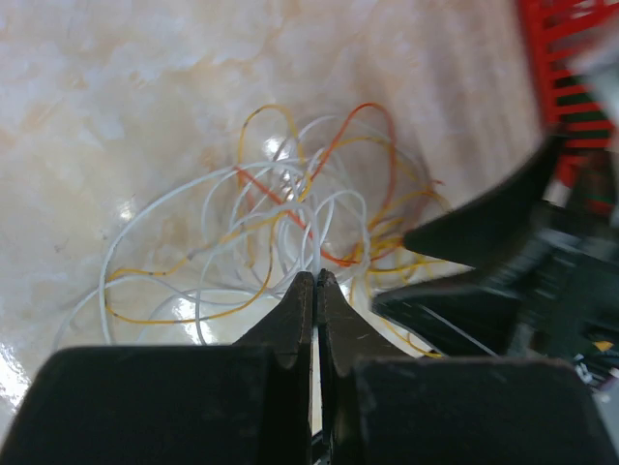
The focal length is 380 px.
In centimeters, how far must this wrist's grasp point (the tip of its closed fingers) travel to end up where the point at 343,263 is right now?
12.4

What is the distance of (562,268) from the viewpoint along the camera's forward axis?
0.14m

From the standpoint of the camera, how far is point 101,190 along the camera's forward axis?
209 millimetres

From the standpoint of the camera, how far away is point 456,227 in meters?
0.24

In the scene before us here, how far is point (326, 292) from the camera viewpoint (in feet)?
0.39

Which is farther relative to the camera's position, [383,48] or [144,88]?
[383,48]

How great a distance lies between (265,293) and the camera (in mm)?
251

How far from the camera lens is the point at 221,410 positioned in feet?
0.10

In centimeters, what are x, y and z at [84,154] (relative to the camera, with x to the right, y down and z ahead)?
(-12.5, -4.3, 20.4)

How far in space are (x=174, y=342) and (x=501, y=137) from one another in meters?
0.30

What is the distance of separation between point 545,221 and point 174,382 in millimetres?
153

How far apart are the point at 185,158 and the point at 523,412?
0.22m

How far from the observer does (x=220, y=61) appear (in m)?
0.23

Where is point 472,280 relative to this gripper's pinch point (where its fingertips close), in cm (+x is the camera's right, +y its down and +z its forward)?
(7.4, 0.3, 3.0)

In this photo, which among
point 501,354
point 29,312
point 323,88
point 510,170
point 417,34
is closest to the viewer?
point 501,354

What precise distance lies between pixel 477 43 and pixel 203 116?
0.22 meters

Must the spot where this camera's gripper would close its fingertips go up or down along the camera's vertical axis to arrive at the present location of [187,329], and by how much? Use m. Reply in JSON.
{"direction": "down", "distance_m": 0.041}

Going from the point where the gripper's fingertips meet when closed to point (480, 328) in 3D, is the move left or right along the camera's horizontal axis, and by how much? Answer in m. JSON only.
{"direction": "right", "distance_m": 0.084}

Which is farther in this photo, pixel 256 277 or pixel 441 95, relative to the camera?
pixel 441 95

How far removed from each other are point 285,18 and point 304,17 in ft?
0.04

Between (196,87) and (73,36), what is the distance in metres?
0.07

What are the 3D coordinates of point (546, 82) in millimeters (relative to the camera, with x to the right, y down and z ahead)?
(196, -127, 315)

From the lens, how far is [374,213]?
0.28 metres

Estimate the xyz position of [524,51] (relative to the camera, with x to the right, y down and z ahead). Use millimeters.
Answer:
(179, -154, 318)

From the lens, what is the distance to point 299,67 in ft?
0.80

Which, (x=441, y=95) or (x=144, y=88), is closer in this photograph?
(x=144, y=88)

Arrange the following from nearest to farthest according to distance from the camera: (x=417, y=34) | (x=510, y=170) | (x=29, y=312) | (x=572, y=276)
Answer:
(x=572, y=276) < (x=29, y=312) < (x=417, y=34) < (x=510, y=170)
